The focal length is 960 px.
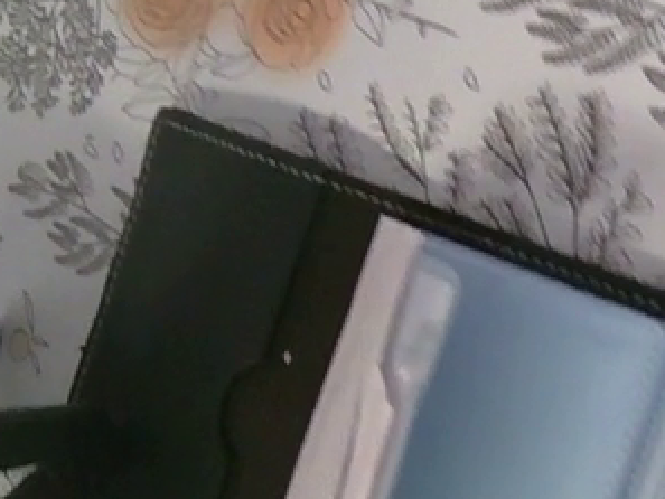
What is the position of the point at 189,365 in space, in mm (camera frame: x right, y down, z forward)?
(-29, 25, 215)

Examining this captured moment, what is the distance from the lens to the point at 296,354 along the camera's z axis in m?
0.195

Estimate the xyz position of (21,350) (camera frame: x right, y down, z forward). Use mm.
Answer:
(-79, 27, 271)

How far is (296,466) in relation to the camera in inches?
7.42

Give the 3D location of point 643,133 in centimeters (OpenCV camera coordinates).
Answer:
(5.5, -2.1, 16.7)

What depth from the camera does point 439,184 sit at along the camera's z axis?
0.635ft

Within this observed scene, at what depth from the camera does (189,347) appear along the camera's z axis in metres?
0.216

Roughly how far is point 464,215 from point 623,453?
58mm

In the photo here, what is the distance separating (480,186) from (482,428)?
54 mm

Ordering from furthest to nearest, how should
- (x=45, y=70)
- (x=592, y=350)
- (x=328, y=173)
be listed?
1. (x=45, y=70)
2. (x=328, y=173)
3. (x=592, y=350)

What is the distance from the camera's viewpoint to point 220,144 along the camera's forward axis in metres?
0.212

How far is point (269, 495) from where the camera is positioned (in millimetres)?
198

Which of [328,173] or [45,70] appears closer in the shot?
[328,173]

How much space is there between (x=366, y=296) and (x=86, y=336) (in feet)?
0.306

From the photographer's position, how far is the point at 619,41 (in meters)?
0.173

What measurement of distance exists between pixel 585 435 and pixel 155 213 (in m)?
0.117

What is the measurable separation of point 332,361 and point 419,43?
0.067 metres

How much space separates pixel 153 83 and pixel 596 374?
0.147 metres

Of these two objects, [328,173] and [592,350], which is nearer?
[592,350]

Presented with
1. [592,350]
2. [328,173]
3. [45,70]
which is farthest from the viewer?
[45,70]

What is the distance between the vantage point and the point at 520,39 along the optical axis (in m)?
0.186

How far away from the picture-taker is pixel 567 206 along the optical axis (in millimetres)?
174
